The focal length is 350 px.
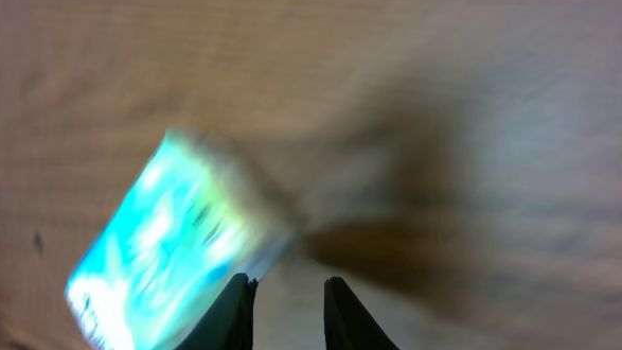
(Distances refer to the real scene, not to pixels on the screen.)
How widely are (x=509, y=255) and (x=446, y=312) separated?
0.03 meters

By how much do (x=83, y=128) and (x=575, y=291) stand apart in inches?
7.41

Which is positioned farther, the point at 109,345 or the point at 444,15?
the point at 109,345

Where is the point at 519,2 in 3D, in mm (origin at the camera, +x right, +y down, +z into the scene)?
(60, -50, 99)

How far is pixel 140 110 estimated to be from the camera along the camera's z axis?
0.14 metres

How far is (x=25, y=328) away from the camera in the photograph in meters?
0.16

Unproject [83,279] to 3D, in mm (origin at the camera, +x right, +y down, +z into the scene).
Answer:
(-98, 45, 143)

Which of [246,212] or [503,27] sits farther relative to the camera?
[246,212]

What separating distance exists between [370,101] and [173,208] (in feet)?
0.26

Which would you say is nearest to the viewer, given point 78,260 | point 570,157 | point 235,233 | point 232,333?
point 232,333

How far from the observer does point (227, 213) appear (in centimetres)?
12.4

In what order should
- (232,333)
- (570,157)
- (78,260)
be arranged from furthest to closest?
(78,260)
(570,157)
(232,333)

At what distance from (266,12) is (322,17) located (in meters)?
0.02

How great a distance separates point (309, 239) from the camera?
118mm

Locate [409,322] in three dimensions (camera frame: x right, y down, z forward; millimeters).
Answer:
(31, 46, 109)

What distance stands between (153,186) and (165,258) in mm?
28

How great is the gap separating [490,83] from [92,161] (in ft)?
0.51

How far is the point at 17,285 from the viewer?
16.1cm

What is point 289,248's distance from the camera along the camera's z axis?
0.12 metres

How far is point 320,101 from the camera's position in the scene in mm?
116

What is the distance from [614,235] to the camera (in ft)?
0.31

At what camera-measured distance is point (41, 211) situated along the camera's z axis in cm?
15.6
